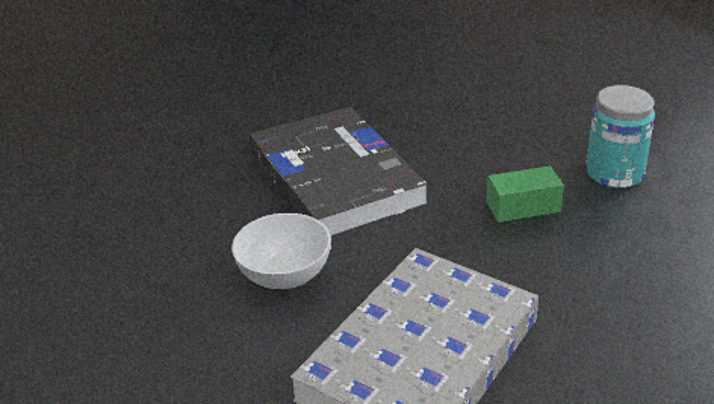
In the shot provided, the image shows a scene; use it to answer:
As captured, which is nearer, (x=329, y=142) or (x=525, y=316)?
(x=525, y=316)

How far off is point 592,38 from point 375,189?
0.653 meters

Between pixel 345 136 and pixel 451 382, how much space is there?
48.4 centimetres

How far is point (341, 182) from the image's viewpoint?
1.179 meters

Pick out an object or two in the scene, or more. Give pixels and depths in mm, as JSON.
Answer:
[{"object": "bowl", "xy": [282, 250], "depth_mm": 1110}, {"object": "block", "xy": [524, 194], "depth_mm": 1131}, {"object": "book", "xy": [416, 356], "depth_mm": 917}, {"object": "jar", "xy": [620, 136], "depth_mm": 1147}]

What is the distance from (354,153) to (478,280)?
1.022 ft

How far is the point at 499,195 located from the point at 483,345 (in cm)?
26.0

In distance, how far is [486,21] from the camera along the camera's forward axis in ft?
5.427

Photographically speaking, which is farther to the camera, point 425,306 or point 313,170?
point 313,170

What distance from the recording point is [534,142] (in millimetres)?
1303

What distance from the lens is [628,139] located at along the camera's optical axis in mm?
1148

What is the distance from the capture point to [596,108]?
1170 millimetres

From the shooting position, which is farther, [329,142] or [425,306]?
[329,142]

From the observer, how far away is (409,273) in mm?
1022

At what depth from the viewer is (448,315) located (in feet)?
3.159

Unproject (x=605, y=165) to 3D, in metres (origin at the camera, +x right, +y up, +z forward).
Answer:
(0.340, 0.049, 1.182)

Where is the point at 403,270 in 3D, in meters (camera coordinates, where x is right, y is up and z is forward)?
(0.053, -0.078, 1.027)

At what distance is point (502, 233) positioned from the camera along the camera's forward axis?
1130 mm
